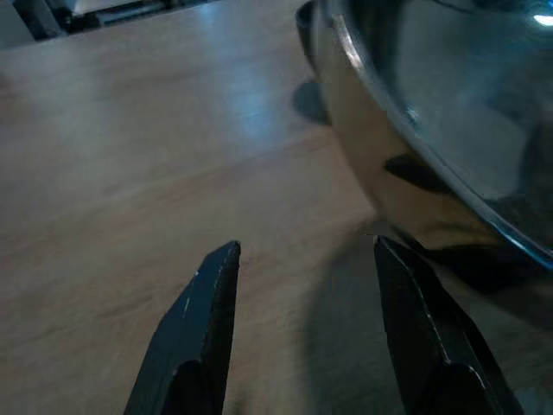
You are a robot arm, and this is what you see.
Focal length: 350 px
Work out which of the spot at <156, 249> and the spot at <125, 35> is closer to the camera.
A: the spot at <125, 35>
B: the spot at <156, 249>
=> B
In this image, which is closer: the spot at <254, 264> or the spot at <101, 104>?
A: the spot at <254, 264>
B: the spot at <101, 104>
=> A
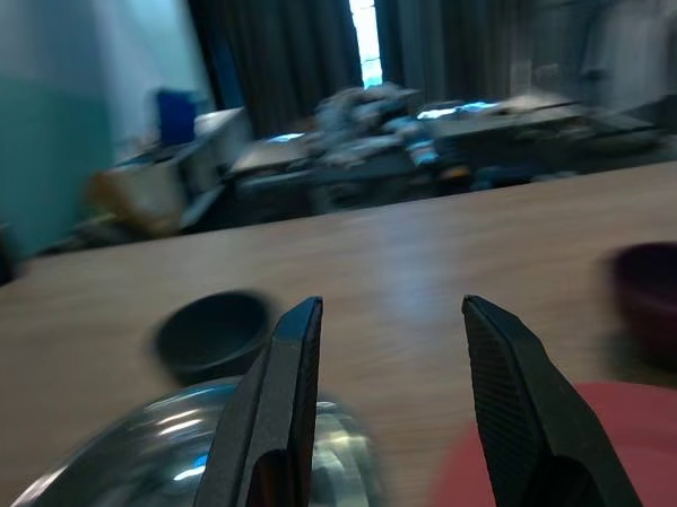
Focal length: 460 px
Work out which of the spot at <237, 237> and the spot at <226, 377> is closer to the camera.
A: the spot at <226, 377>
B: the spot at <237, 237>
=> A
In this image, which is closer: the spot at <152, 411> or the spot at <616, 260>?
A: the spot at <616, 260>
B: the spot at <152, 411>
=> B
